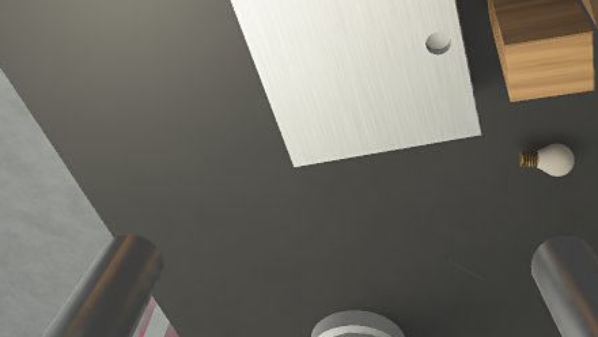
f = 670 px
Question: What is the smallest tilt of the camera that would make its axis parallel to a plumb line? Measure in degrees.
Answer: 38°.

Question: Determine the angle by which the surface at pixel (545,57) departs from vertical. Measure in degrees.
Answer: 90°.

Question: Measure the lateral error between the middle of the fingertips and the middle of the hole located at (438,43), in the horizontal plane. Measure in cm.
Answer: 9cm.

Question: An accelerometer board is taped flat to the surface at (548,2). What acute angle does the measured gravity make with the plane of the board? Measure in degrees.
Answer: 0°.

